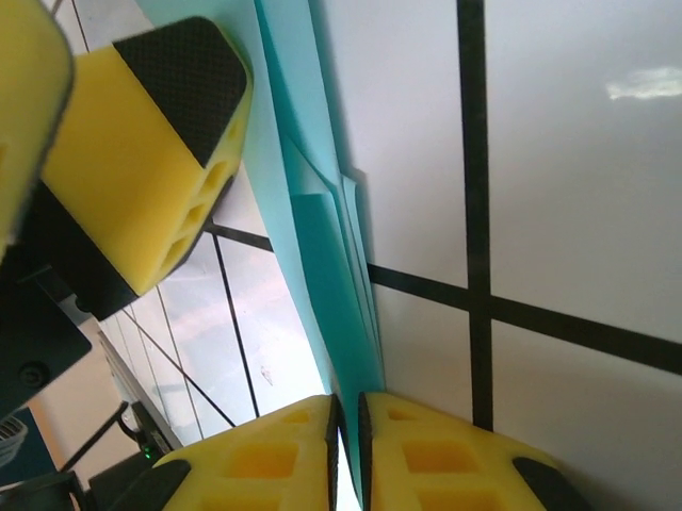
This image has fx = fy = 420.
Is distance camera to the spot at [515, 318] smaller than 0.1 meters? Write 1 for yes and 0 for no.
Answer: 1
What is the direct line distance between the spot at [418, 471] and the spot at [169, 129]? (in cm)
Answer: Best guess: 7.8 centimeters.
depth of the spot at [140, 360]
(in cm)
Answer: Roughly 37.1 centimeters.
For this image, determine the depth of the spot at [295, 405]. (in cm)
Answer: Roughly 8.3 centimeters from the viewpoint.
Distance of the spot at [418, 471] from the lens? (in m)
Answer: Close to 0.069 meters.
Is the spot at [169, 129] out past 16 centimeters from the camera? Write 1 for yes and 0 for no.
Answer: 0
